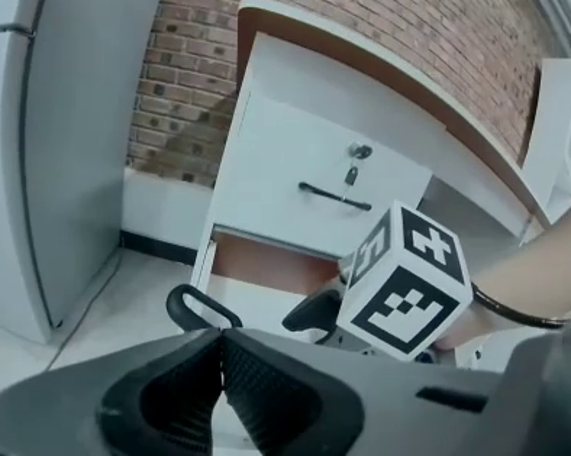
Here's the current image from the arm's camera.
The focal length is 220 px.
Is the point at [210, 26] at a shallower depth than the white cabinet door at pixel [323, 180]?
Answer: No
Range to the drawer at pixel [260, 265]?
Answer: 42 cm
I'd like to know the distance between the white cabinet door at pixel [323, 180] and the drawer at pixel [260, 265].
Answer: 20 cm
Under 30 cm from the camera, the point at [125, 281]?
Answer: No
